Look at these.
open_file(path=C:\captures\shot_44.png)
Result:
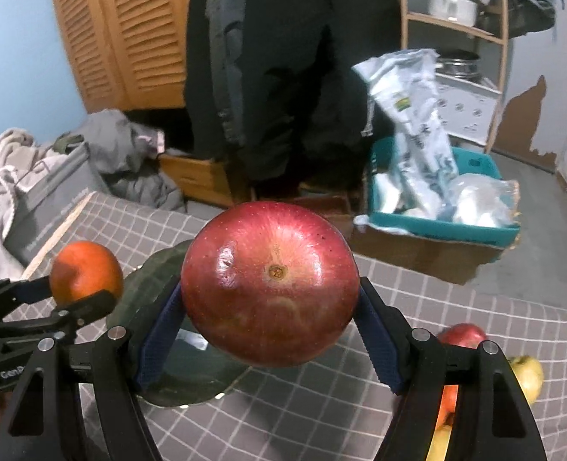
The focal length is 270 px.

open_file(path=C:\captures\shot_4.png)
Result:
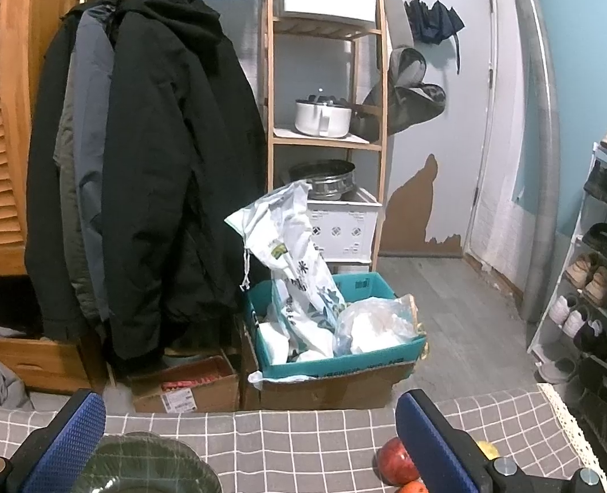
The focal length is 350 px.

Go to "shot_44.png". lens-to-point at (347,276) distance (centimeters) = 9
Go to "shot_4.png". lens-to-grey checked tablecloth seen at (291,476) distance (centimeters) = 38
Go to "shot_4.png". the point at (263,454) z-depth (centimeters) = 40
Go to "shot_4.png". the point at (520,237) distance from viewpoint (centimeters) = 166
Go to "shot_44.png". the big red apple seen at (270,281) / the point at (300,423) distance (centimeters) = 25
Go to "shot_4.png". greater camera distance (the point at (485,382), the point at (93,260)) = point at (485,382)
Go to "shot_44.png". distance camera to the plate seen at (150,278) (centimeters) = 37
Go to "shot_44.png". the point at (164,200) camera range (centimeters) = 94
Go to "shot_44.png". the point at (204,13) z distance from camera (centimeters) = 43
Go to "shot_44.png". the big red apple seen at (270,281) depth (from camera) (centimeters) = 9
